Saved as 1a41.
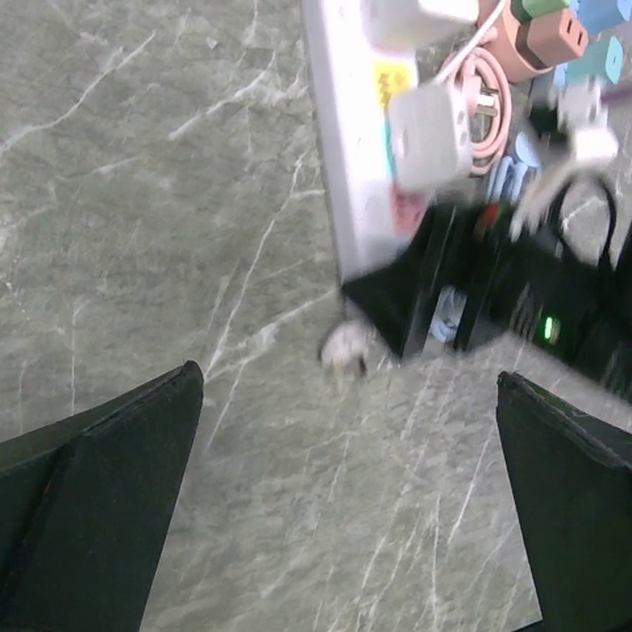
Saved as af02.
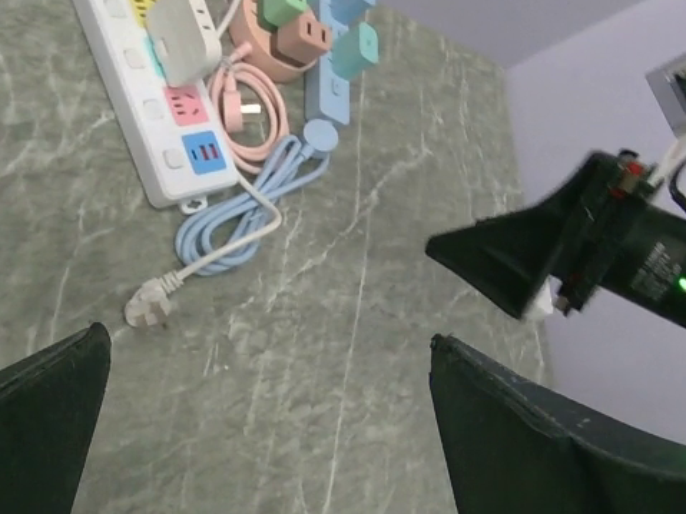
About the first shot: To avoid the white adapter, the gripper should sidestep left.
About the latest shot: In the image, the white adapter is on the left.
